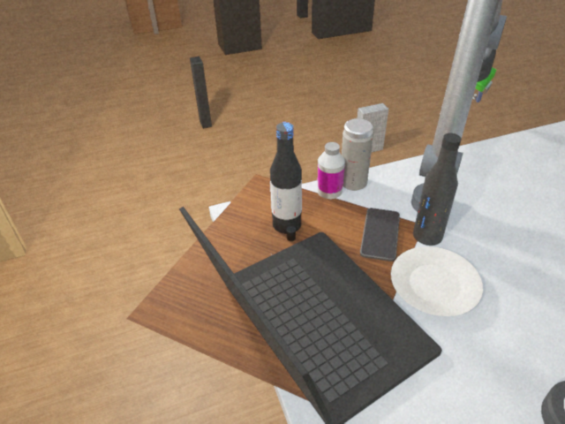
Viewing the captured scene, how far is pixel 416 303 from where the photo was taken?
812 mm

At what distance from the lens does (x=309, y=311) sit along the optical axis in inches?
31.77

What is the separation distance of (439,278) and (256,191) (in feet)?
1.42

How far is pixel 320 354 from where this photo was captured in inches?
29.35

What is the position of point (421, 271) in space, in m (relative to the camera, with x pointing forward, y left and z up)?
(0.877, -0.258, -0.110)

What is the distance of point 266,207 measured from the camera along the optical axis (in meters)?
1.03

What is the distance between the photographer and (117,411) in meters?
1.43

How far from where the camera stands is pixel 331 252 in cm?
90.9

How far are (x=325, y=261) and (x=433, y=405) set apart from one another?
0.31 metres

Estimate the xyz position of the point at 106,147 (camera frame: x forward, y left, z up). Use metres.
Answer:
(2.458, 0.886, 0.327)

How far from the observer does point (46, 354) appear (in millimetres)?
1576

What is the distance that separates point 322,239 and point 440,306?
252 mm

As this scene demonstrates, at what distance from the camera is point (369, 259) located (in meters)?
0.91

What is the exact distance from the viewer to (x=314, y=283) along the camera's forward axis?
0.85 m

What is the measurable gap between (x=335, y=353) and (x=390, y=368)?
8.6 cm

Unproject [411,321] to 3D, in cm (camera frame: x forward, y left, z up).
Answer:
(78.6, -21.5, -18.2)

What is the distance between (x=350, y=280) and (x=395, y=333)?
12.9cm

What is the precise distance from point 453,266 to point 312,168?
4.775 feet
